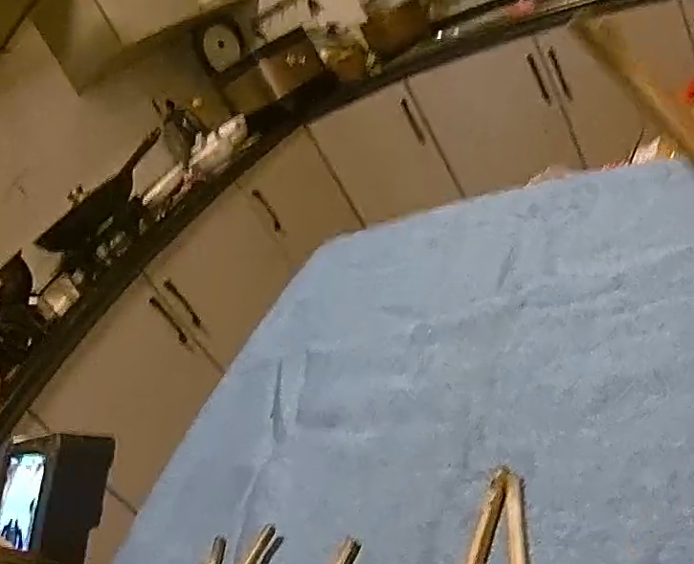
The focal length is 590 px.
### From the camera, how far is point (x=53, y=334)?
105 centimeters

### Find the depth of point (x=555, y=282).
41 centimeters

### How far away from the viewer does point (x=357, y=226) sit?
186 centimeters

### point (x=451, y=329) further from lens than the dark countertop located at (x=111, y=259)
Answer yes or no.
no

### Does point (x=634, y=28) appear deeper in the image than point (x=388, y=351)? Answer yes or no.
yes

